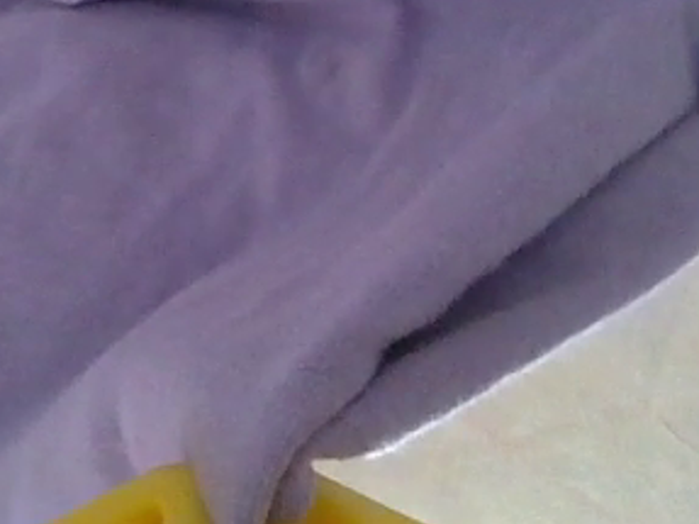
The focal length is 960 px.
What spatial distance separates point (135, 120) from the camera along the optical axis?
0.202 m

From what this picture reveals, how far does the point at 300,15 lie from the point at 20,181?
2.74 inches

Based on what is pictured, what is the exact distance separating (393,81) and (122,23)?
6.9cm

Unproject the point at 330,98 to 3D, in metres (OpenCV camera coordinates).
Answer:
(-0.004, -0.034, 0.196)

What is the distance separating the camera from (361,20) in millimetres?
196

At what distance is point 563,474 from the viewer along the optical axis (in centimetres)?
28.5

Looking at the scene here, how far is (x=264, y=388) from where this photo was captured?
0.290 ft

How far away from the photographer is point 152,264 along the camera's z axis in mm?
186

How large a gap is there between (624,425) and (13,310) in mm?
159

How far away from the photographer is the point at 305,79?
200mm

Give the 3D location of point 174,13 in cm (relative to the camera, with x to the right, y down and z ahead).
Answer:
(-4.1, -5.8, 21.5)

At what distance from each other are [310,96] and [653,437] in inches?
5.02

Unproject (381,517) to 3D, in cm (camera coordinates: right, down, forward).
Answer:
(0.2, 2.1, 8.2)

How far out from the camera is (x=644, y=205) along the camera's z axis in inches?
5.54

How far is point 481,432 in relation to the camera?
0.297 metres

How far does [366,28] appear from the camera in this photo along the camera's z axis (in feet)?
0.640
